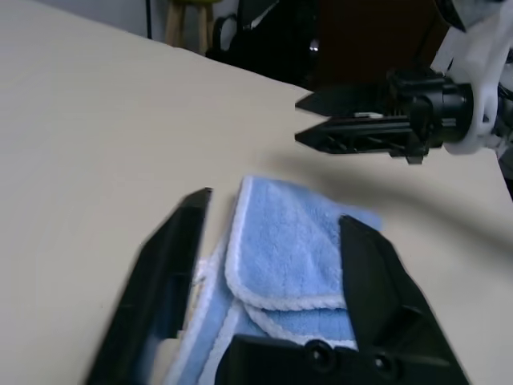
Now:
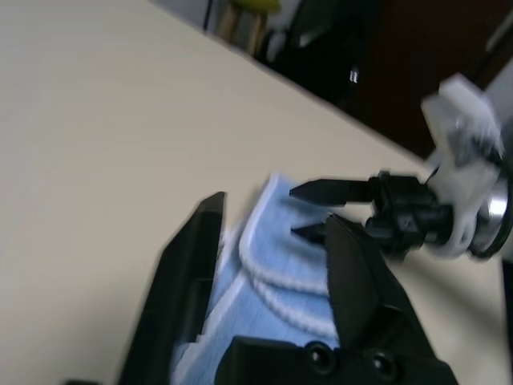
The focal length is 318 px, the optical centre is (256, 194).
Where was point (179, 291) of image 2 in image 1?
on the gripper
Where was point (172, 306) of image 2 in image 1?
on the gripper
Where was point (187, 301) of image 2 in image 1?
on the gripper
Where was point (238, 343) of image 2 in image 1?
on the gripper
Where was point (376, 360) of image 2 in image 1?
on the gripper
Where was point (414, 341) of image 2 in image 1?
on the gripper
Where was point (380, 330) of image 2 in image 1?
on the gripper
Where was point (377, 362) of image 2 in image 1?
on the gripper
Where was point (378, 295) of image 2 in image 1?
on the gripper
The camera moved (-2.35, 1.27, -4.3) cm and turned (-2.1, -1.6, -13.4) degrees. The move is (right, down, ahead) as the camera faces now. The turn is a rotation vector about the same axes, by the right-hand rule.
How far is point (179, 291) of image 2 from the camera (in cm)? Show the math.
Match in image 1: it moves with the camera, so can't triangulate
Depth by eye ≈ 8.0 cm
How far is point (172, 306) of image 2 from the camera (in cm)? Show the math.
Match in image 1: it moves with the camera, so can't triangulate
Depth by eye ≈ 7.6 cm
